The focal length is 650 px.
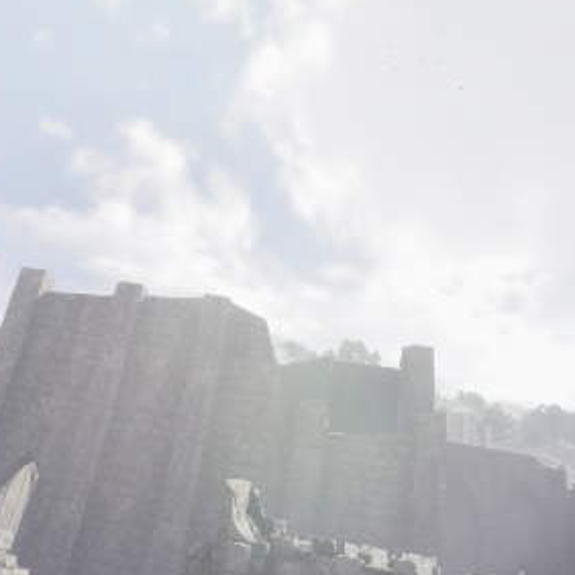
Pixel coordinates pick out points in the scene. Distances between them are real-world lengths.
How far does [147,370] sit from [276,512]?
26.9 ft

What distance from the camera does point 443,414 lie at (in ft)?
95.4

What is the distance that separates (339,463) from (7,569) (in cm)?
1462

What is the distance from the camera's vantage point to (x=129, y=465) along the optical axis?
29707mm

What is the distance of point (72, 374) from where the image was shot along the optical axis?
102 feet

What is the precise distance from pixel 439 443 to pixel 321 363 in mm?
11895

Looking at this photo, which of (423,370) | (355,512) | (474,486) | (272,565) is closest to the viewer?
(272,565)

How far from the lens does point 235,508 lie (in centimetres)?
1787

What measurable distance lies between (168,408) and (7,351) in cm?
802

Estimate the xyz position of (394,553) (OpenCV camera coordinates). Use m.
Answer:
(3.39, 8.09, 22.56)

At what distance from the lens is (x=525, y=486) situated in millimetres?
37885

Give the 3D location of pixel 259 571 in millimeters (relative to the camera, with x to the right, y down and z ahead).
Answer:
(-631, 6542, 17216)

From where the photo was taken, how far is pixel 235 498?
58.9 ft

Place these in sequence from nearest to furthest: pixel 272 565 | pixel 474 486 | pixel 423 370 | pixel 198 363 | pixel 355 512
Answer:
1. pixel 272 565
2. pixel 355 512
3. pixel 198 363
4. pixel 423 370
5. pixel 474 486

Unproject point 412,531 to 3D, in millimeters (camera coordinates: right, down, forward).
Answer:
(4920, 9181, 27786)

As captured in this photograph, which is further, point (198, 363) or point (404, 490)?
point (198, 363)

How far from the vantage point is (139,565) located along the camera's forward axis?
93.6 feet

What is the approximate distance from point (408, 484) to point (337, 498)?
9.72 feet

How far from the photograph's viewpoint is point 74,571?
93.8 ft

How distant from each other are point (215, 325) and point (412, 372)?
10.6 metres

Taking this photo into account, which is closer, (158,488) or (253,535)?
(253,535)

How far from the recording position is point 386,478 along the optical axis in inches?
1134

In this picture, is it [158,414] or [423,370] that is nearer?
[158,414]
